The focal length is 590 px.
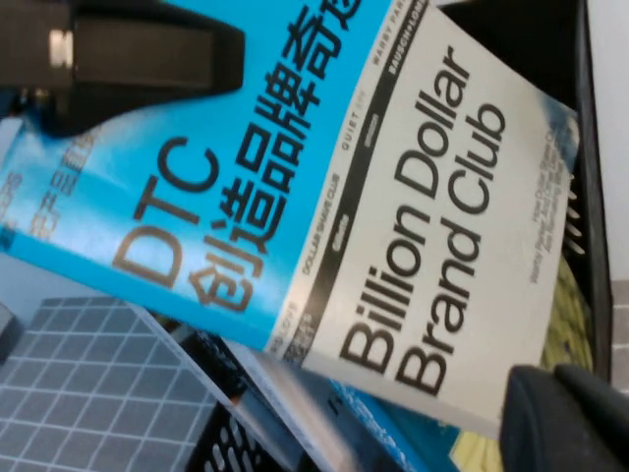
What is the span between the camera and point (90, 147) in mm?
213

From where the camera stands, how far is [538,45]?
0.36m

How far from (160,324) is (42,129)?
18.2cm

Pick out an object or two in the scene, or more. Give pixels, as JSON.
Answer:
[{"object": "stand", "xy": [590, 147]}]

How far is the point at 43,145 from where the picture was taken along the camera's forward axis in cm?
20.7

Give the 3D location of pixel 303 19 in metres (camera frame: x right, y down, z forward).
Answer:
(-0.004, -0.100, 0.262)

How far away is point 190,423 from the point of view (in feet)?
1.83

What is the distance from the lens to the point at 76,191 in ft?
0.68

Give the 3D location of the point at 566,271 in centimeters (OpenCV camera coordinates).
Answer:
(18.8, 1.7, 44.4)

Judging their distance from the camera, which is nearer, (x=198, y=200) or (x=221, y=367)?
(x=198, y=200)

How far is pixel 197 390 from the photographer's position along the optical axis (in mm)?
583

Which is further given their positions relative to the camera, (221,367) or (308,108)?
(221,367)

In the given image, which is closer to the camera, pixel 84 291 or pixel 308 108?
pixel 308 108

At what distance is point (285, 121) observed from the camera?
0.813 ft

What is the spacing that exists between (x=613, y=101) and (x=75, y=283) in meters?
0.60

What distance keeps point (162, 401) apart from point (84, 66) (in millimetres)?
447

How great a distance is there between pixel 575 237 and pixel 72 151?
0.35 m

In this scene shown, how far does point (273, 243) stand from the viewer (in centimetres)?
23.5
